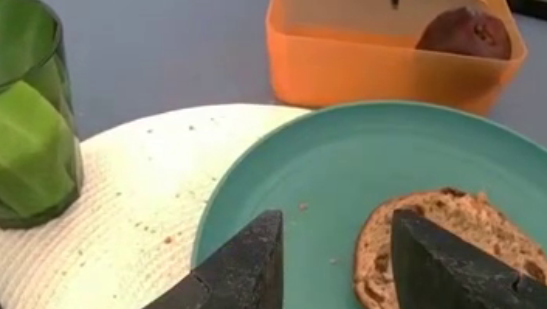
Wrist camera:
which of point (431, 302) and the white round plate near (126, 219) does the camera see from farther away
The white round plate near (126, 219)

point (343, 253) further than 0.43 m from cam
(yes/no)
No

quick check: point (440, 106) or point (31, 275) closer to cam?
Point (31, 275)

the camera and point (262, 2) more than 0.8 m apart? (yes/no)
No

